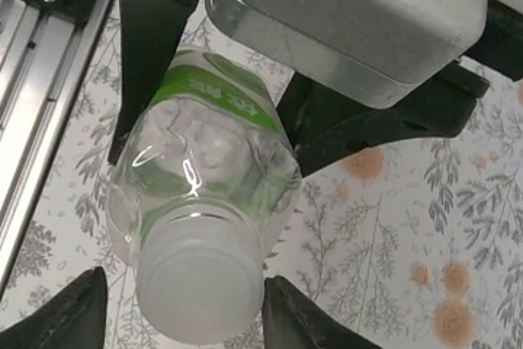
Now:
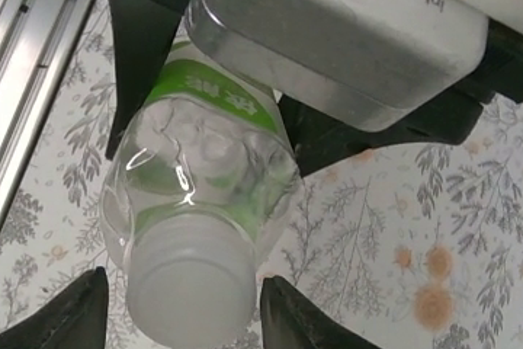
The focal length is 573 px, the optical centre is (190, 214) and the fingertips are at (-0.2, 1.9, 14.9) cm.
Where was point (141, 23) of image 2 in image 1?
[151, 21]
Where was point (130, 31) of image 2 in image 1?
[139, 29]
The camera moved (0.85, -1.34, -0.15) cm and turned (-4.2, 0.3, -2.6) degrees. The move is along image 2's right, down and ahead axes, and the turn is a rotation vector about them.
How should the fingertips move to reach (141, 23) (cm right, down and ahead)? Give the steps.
Same point in image 1: (151, 21)
Lens distortion: small
Without the rotation = (151, 21) rotated by (4.2, -0.3, 2.6) degrees = (157, -29)
Parallax in y = -29 - 23 = -52 px
Pixels from centre = -29 - 214 = -243 px
Depth = (focal length * move down - pixels from centre * move ahead) / parallax = (573 * (-1.34) - (-243) * (-0.15)) / (-52) = (-767.82 - 36.45) / (-52) = -804.27 / (-52) = 15.5 cm
Right of the camera = (x - centre x) * depth / focal length = (141 - 190) * 15.5 / 573 = -1.3 cm
Down from the camera = (y - centre y) * depth / focal length = (23 - 214) * 15.5 / 573 = -5.2 cm
From the fingertips = (right, down, depth) - fingertips = (-1.3, -5.2, 15.5) - (-0.2, 1.9, 14.9) = (-1.1, -7.1, 0.6) cm
Would closing now pinch that exact spot? no
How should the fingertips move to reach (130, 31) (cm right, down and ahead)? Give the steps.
Same point in image 1: (139, 29)
Lens distortion: small
Without the rotation = (139, 29) rotated by (4.2, -0.3, 2.6) degrees = (144, -21)
Parallax in y = -21 - 31 = -52 px
Pixels from centre = -21 - 214 = -235 px
Depth = (focal length * move down - pixels from centre * move ahead) / parallax = (573 * (-1.34) - (-235) * (-0.15)) / (-52) = (-767.82 - 35.25) / (-52) = -803.07 / (-52) = 15.4 cm
Right of the camera = (x - centre x) * depth / focal length = (130 - 190) * 15.4 / 573 = -1.6 cm
Down from the camera = (y - centre y) * depth / focal length = (31 - 214) * 15.4 / 573 = -4.9 cm
From the fingertips = (right, down, depth) - fingertips = (-1.6, -4.9, 15.4) - (-0.2, 1.9, 14.9) = (-1.4, -6.8, 0.5) cm
Would closing now pinch that exact spot? no
